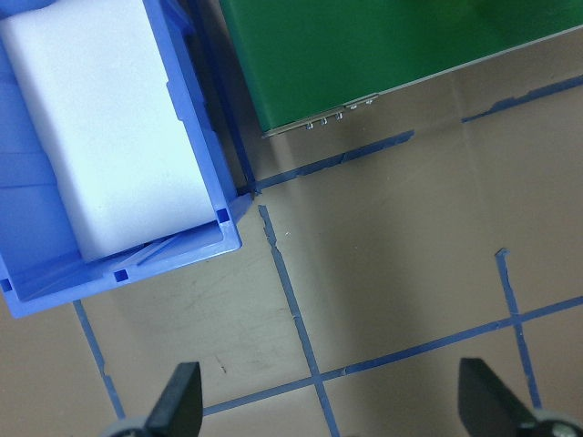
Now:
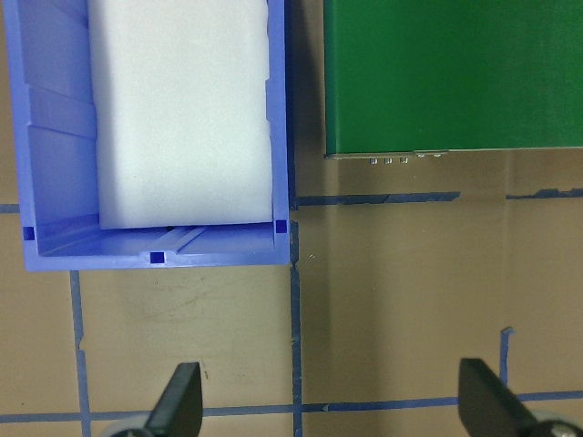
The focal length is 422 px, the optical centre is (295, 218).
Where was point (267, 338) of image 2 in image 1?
[269, 321]
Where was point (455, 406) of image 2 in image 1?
[470, 339]
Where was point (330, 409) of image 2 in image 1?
[348, 372]
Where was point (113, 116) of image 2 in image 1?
[63, 157]
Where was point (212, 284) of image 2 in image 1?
[204, 285]
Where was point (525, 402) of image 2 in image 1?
[541, 318]
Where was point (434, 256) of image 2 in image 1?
[406, 200]
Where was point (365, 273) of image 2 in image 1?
[343, 235]
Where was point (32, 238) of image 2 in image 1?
[10, 288]
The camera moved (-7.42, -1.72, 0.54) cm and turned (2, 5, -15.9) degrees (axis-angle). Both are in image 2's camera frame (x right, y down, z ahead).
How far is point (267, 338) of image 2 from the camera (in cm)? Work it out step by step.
Same point in image 1: (269, 321)
Lens distortion: small
Corrected for the turn = (269, 321) rotated by (-2, -5, 15.9) degrees = (202, 321)
Parallax in x = 202 - 267 = -65 px
Pixels from centre = 202 - 295 = -93 px
Depth = (focal length × move right - pixels from centre × move ahead) / parallax = (422 × (-7.42) - (-93) × 0.54) / (-65) = (-3131.24 - (-50.22)) / (-65) = -3081.02 / (-65) = 47.4 cm
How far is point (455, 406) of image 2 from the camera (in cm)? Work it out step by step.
Same point in image 1: (470, 339)
Lens distortion: small
Corrected for the turn = (470, 339) rotated by (-2, -5, 15.9) degrees = (390, 389)
Parallax in x = 390 - 455 = -65 px
Pixels from centre = 390 - 295 = 95 px
Depth = (focal length × move right - pixels from centre × move ahead) / parallax = (422 × (-7.42) - 95 × 0.54) / (-65) = (-3131.24 - 51.3) / (-65) = -3182.54 / (-65) = 49.0 cm
